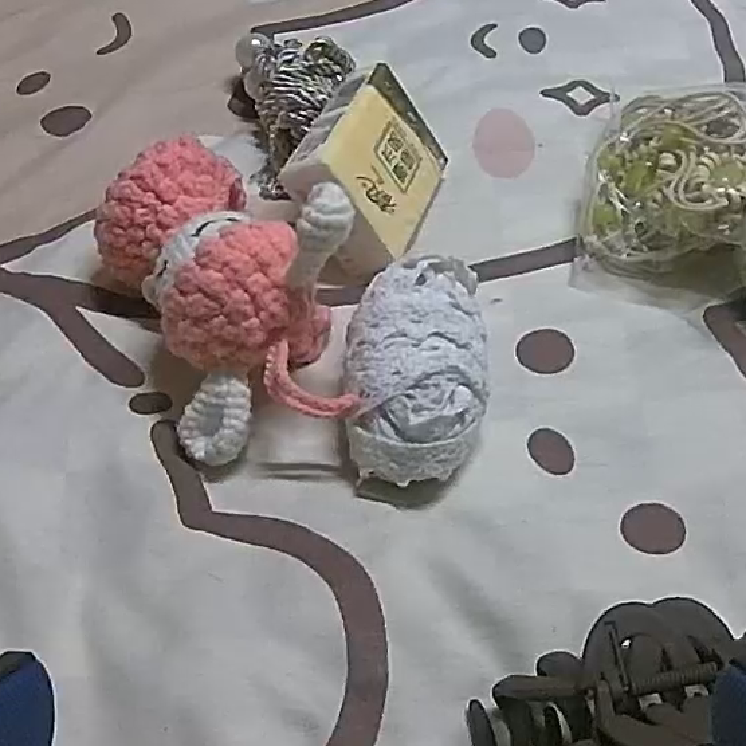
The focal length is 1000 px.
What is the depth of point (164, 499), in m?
0.32
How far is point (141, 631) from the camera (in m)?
0.28
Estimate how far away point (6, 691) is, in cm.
12.4
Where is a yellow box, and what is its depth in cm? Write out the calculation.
Position in the image: (366, 142)
Edge pixels: (323, 110), (415, 234)
Apparent size = √((415 - 323)² + (234 - 110)²) = 154 px
True size ≈ 6.0 cm
Distance = focal length · true size / apparent size = 1000 · 6.0 / 154 = 39.0 cm
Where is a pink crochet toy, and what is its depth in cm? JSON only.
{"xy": [232, 282], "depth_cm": 30.9}
